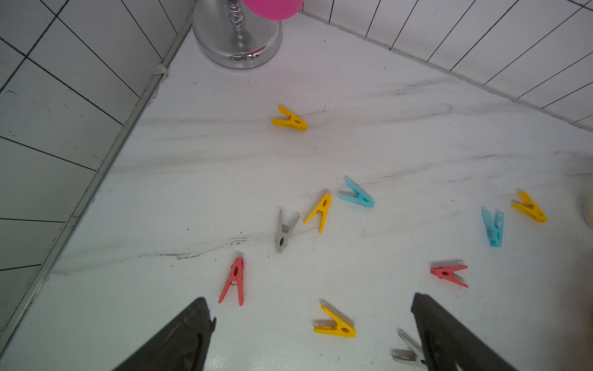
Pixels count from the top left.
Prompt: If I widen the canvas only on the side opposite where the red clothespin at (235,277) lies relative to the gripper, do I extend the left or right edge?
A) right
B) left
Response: A

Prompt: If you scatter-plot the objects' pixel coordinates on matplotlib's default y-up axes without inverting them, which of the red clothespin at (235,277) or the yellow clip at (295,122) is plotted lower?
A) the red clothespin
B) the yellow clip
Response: B

